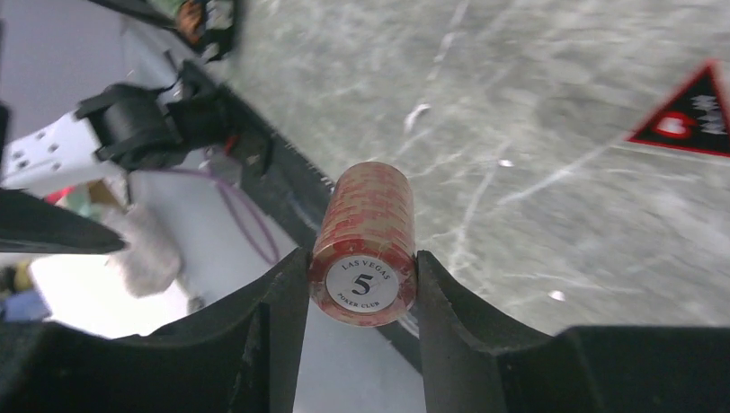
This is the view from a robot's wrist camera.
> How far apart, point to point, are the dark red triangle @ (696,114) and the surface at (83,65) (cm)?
79.2 centimetres.
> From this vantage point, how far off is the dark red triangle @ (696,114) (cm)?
19.7 centimetres.
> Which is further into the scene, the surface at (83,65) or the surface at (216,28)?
The surface at (83,65).
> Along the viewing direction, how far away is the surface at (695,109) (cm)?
19.7 centimetres.
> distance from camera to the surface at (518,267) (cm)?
30.1 centimetres.
